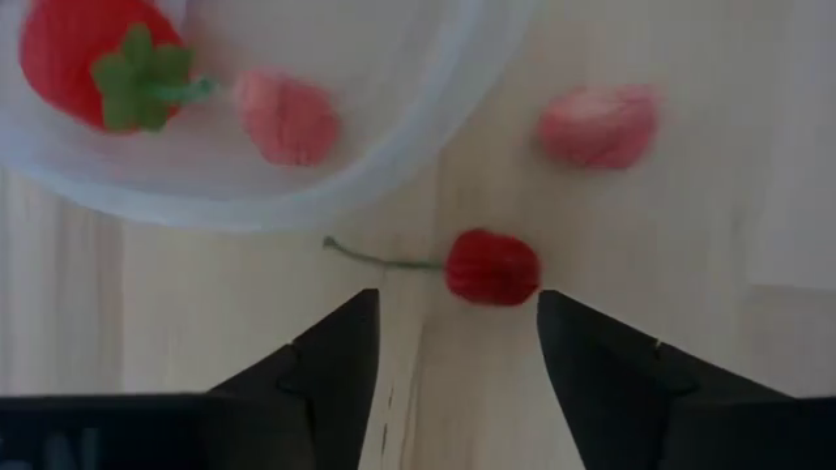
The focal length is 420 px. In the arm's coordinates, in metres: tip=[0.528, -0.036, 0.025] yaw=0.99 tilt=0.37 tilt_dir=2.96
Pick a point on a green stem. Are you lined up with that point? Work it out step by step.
Green stem: at (329, 243)
Going straight down, the gripper lands at: (464, 300)
Gap right in the image ≈ -0.045 m
Gap up in the image ≈ 0.017 m
Image right, in the arm's axes = (cos(yaw), sin(yaw)) = (cos(0.99), sin(0.99)) = (0.549, 0.836)
Image up, in the arm's axes = (-sin(yaw), cos(yaw)) = (-0.836, 0.549)
Move = gap right × image right + gap up × image up = -0.045 × (0.549, 0.836) + 0.017 × (-0.836, 0.549) = (-0.039, -0.028) m
New position = tip + move = (0.528, -0.036) + (-0.039, -0.028) = (0.489, -0.064) m
Distance to move = √((-0.039)² + (-0.028)²) = 0.048 m
Lined up (within 0.02 m)? 0.048 ≥ 0.02, so no
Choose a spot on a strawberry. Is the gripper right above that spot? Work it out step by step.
Strawberry: at (102, 51)
Going straight down, the gripper lands at: (464, 300)
Gap right in the image ≈ -0.091 m
Gap up in the image ≈ 0.067 m
Image right, in the arm's axes = (cos(yaw), sin(yaw)) = (cos(0.99), sin(0.99)) = (0.549, 0.836)
Image up, in the arm's axes = (-sin(yaw), cos(yaw)) = (-0.836, 0.549)
Move = gap right × image right + gap up × image up = -0.091 × (0.549, 0.836) + 0.067 × (-0.836, 0.549) = (-0.106, -0.039) m
New position = tip + move = (0.528, -0.036) + (-0.106, -0.039) = (0.422, -0.075) m
Distance to move = √((-0.106)² + (-0.039)²) = 0.113 m
Lined up (within 0.02 m)? 0.113 ≥ 0.02, so no
